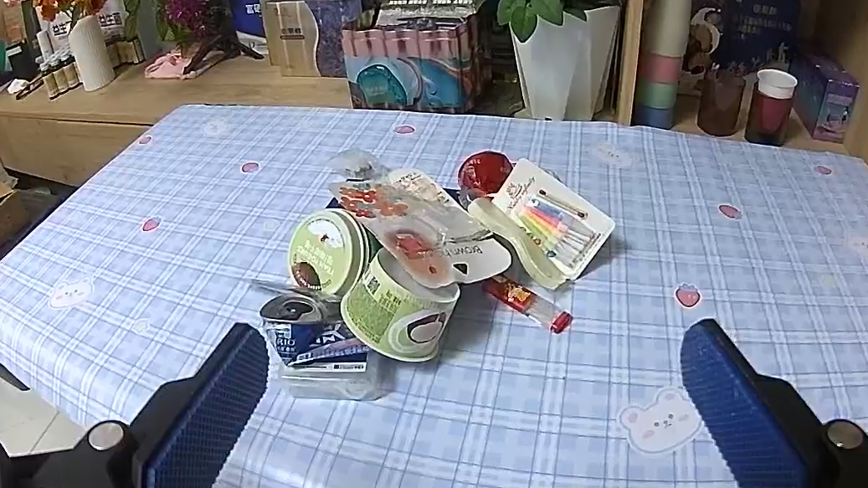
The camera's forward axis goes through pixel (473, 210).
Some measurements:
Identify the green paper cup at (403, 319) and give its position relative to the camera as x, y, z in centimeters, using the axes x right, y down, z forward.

(-5.3, 9.6, 36.0)

